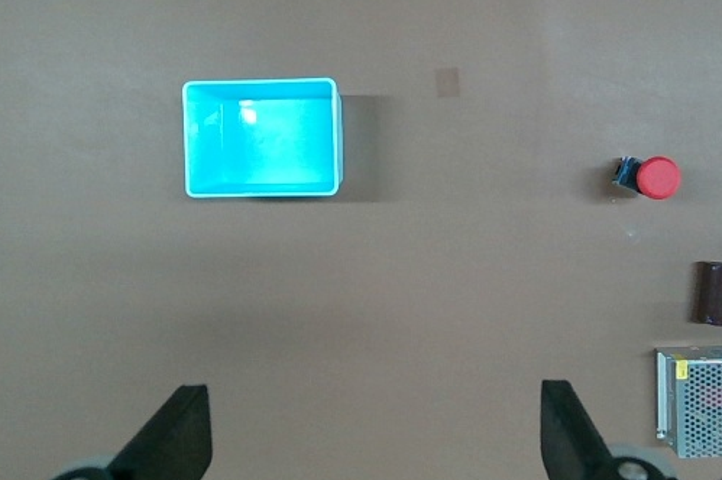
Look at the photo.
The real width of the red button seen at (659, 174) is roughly thirty-eight millimetres.
